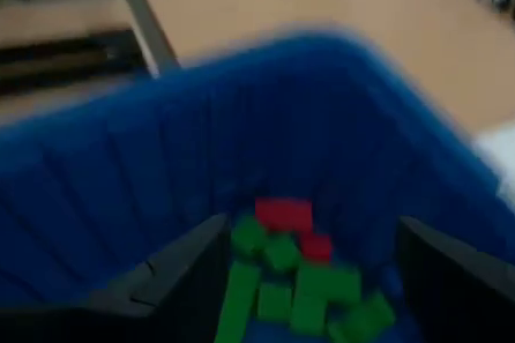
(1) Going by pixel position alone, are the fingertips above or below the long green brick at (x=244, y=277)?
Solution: Above
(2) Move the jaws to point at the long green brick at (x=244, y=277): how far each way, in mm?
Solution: Left: 40 millimetres, then down: 166 millimetres
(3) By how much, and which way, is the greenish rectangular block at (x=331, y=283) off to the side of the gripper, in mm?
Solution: Right: 42 millimetres
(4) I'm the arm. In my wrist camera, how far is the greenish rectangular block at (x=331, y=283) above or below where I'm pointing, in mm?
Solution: Down: 167 millimetres
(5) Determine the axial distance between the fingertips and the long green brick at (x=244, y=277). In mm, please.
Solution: 197 millimetres
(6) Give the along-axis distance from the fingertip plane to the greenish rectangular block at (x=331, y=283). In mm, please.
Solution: 190 millimetres
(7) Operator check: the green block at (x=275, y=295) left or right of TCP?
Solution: Left
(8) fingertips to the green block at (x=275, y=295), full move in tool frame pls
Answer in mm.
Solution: Left: 10 millimetres, then down: 171 millimetres, then forward: 178 millimetres
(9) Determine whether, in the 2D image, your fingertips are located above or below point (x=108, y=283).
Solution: Above
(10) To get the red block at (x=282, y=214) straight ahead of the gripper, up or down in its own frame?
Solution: Down
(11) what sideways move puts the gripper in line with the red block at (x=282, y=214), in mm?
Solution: Left: 3 millimetres
